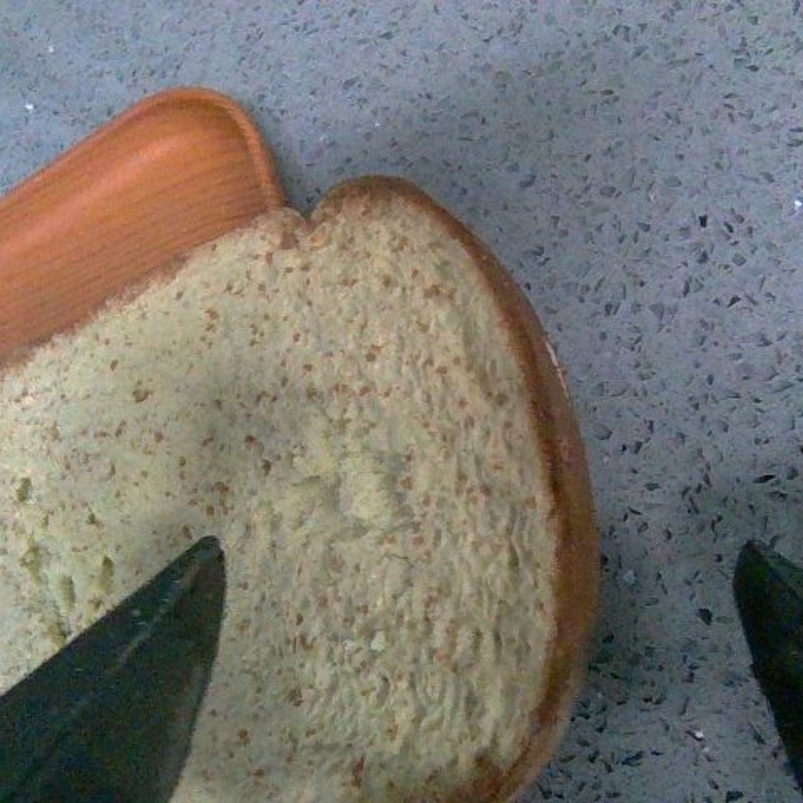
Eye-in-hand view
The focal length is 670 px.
What's the left-right separation from the fingertips to the brown wooden tray at (40, 235)? Answer in centimetres. -> left: 12.2 centimetres
From what the wrist cam shows, up or down to be dead-on the brown wooden tray at (40, 235)? -> up
How far does the camera sit from the brown wooden tray at (40, 235)? Answer in centimetres. -> ~19.5 centimetres
